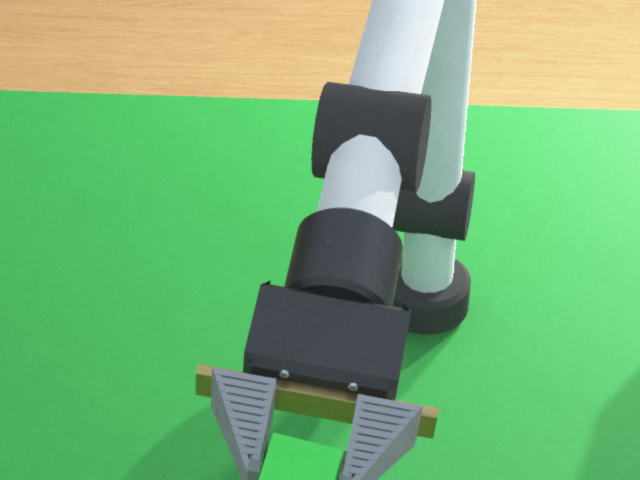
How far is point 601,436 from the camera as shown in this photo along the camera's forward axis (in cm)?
141.2

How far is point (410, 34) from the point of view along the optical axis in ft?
3.472

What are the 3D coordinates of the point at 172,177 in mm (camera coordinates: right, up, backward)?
(-126, 54, -1630)

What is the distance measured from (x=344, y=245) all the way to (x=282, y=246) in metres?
0.611

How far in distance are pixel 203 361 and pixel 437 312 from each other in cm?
18.5

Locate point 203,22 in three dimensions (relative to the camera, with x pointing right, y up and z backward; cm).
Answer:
(-18.6, 34.7, -303.1)

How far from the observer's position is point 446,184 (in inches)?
55.29

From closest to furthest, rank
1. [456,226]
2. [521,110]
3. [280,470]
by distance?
[280,470] → [456,226] → [521,110]

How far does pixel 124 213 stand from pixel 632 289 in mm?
425

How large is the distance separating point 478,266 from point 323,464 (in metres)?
0.675

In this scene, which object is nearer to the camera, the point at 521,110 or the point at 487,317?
the point at 487,317

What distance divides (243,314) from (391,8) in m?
0.486

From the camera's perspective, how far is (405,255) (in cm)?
146.7

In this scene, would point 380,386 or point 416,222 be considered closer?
point 380,386

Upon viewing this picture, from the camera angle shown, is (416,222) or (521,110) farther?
(521,110)

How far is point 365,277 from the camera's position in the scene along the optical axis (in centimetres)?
94.9

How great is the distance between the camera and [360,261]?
0.952 m

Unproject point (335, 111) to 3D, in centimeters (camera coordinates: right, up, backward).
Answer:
(0.8, 6.9, -101.4)

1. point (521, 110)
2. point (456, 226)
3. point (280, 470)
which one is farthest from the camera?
point (521, 110)

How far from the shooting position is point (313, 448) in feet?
2.947

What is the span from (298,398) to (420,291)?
55.5 centimetres

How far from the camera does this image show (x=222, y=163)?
5.399 ft

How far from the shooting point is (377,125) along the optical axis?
3.311 feet
